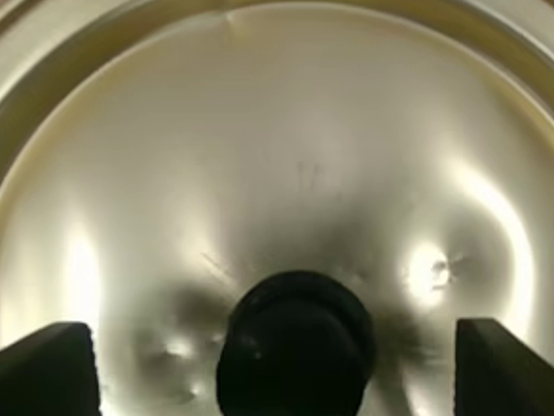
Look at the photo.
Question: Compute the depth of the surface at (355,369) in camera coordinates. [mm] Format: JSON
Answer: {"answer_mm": 116}

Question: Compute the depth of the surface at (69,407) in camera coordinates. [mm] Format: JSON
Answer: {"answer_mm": 115}

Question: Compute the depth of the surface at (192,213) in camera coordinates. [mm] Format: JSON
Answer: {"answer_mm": 143}

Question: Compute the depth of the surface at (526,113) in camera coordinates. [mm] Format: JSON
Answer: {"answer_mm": 138}

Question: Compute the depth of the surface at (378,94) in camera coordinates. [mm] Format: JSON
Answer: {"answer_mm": 140}

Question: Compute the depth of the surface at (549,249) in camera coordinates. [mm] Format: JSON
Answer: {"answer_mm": 142}

